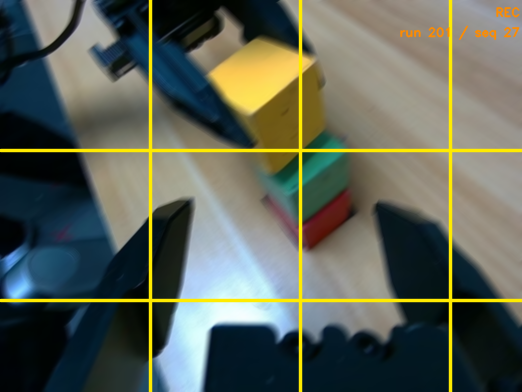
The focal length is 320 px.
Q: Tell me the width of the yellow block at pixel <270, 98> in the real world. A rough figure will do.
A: 42 millimeters
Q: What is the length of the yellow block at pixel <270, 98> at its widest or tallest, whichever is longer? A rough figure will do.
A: 59 millimeters
